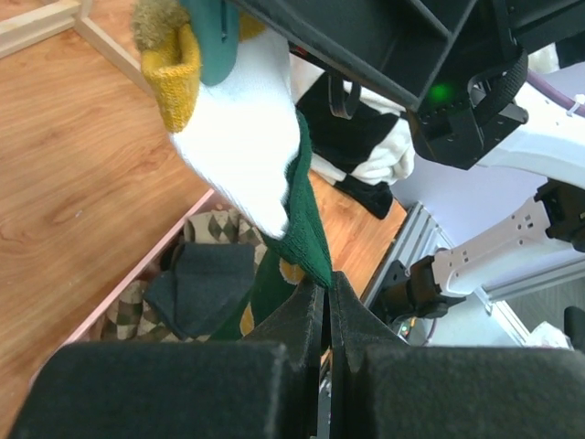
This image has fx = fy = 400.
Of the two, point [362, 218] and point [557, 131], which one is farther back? point [362, 218]
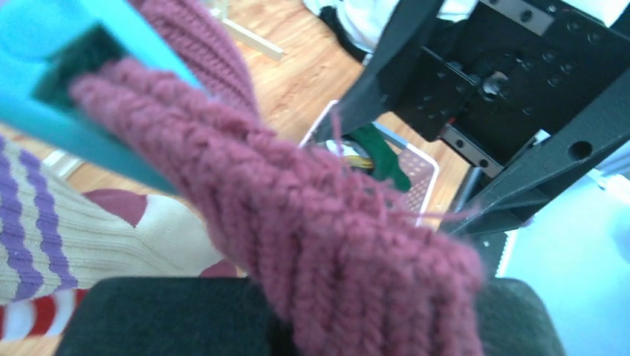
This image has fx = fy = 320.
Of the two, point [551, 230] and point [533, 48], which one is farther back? point [551, 230]
